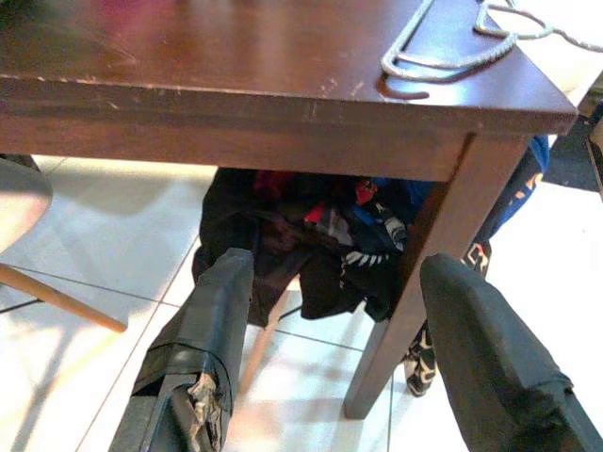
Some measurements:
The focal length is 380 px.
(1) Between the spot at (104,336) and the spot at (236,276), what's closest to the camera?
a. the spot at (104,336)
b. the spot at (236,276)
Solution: b
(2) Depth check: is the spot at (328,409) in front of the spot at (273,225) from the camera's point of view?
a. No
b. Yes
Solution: a
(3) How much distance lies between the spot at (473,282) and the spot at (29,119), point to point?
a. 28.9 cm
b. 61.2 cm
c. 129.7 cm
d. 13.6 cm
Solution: a
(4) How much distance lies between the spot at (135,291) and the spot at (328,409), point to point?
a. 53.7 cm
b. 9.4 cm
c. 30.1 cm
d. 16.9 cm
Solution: a
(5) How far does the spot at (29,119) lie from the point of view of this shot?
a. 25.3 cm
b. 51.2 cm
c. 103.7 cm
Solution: a
